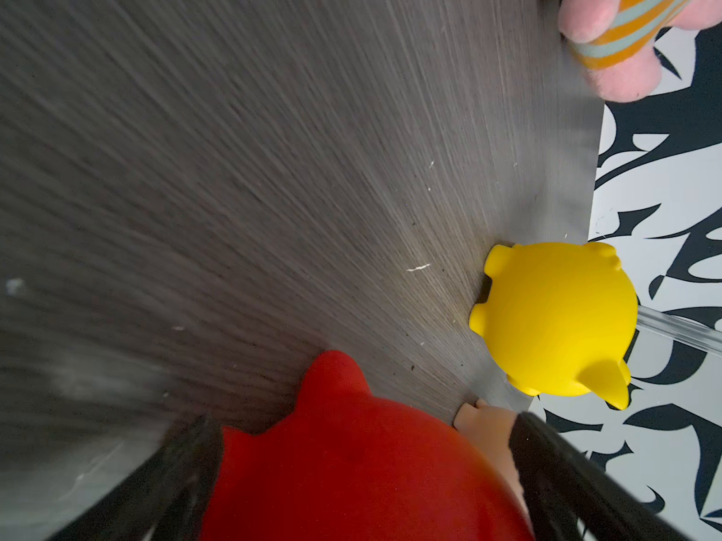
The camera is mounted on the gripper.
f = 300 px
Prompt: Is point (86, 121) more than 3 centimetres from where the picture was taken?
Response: Yes.

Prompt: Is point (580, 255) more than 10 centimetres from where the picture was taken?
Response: Yes.

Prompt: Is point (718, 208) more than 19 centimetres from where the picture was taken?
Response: Yes.

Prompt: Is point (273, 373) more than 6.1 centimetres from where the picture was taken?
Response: Yes.

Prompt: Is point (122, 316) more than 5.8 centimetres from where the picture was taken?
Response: Yes.

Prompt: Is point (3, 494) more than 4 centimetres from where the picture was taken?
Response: Yes.

